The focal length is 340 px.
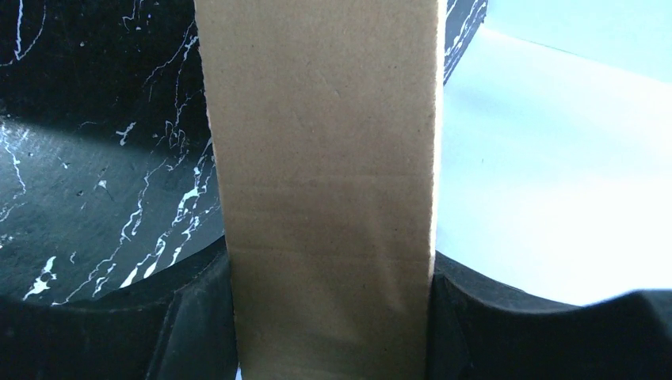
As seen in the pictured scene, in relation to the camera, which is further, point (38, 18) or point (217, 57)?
point (38, 18)

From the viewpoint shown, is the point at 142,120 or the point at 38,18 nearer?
the point at 38,18

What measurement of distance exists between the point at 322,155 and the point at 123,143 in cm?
16.9

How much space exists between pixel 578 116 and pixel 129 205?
830 mm

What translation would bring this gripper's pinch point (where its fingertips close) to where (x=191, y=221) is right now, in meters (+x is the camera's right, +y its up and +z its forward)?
(-0.116, -0.006, 0.143)

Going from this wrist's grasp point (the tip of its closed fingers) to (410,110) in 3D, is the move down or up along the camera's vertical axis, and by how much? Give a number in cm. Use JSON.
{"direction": "up", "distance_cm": 3.9}

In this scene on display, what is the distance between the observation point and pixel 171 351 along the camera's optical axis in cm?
7.1

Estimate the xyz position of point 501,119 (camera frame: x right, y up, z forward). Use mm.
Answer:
(379, 162, 753)

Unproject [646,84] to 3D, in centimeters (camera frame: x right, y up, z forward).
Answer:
(64.1, 22.1, 68.6)

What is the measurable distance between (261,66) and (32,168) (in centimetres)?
15.9

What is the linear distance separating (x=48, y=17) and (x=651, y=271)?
0.887 metres

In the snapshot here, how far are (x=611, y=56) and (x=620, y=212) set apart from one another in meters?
0.319

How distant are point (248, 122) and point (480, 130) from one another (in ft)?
2.511

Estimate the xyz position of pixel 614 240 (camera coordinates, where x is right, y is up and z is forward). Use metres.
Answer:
(0.547, -0.090, 0.649)

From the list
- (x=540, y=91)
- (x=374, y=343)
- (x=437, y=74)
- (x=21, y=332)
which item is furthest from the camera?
(x=540, y=91)

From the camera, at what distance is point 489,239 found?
712 mm

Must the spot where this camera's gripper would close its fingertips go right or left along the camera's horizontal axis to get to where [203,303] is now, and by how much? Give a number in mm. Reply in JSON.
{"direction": "left", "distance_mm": 31}

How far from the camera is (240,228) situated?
0.106 m

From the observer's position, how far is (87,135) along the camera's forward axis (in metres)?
0.188

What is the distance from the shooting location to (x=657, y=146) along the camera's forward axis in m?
0.659

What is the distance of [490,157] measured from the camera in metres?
0.743

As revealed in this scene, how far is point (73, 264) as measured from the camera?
21.9 centimetres

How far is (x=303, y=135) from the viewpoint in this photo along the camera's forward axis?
0.094m

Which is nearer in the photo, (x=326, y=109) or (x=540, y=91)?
(x=326, y=109)

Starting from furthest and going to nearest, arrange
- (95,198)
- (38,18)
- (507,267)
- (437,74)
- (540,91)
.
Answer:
(540,91) > (507,267) > (95,198) > (38,18) > (437,74)

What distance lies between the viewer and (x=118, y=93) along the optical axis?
7.51 inches

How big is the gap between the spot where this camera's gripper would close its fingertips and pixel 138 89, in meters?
0.144
